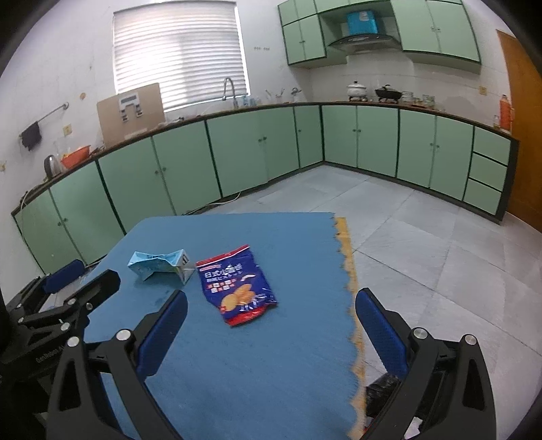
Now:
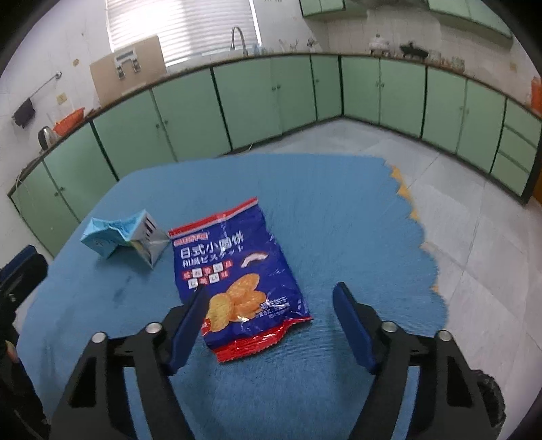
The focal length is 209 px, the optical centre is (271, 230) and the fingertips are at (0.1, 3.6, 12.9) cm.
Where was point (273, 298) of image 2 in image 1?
[258, 294]
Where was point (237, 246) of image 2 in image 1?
[238, 271]
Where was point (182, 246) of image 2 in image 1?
[205, 271]
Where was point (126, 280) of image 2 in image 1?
[165, 293]
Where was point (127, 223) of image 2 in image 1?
[169, 256]
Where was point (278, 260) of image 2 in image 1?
[261, 277]
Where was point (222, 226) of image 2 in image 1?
[228, 260]
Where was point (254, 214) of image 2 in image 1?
[247, 254]
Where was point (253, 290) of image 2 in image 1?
[247, 291]
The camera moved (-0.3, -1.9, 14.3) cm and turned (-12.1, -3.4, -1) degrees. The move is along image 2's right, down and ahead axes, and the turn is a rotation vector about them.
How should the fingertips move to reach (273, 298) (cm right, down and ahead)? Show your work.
In image 1: (258, 294)
Lens distortion: small
Without the rotation = (258, 294) rotated by (12.1, 3.4, 1) degrees = (270, 248)
Disparity in y = 248 − 298 = -50 px
Pixels from centre = 248 − 230 = 18 px
Depth = (focal length × move down − pixels from centre × move ahead) ÷ disparity = (209 × (-1.9) − 18 × 14.3) ÷ (-50) = (-397.1 − 257.4) ÷ (-50) = -654.5 ÷ (-50) = 13.1 cm
Right of the camera = (x − centre x) × depth ÷ focal length = (273 − 271) × 13.1 ÷ 209 = 0.1 cm
Down from the camera = (y − centre y) × depth ÷ focal length = (298 − 230) × 13.1 ÷ 209 = 4.3 cm
From the fingertips = (right, down, depth) − fingertips = (0.1, 4.3, 13.1) − (0.1, 3.6, 12.9) = (0.0, 0.7, 0.2) cm
Between the fingers? yes
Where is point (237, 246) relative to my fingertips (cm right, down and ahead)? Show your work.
In image 1: (238, 271)
Lens distortion: small
Without the rotation = (238, 271) rotated by (12.1, 3.4, 1) degrees = (251, 226)
Disparity in y = 226 − 246 = -20 px
Pixels from centre = 226 − 230 = -4 px
Depth = (focal length × move down − pixels from centre × move ahead) ÷ disparity = (209 × (-1.9) − (-4) × 14.3) ÷ (-20) = (-397.1 − (-57.2)) ÷ (-20) = -339.9 ÷ (-20) = 17.0 cm
Right of the camera = (x − centre x) × depth ÷ focal length = (237 − 271) × 17.0 ÷ 209 = -2.8 cm
Down from the camera = (y − centre y) × depth ÷ focal length = (246 − 230) × 17.0 ÷ 209 = 1.3 cm
From the fingertips = (right, down, depth) − fingertips = (-2.8, 1.3, 17.0) − (0.1, 3.6, 12.9) = (-2.9, -2.3, 4.1) cm
Between the fingers? no
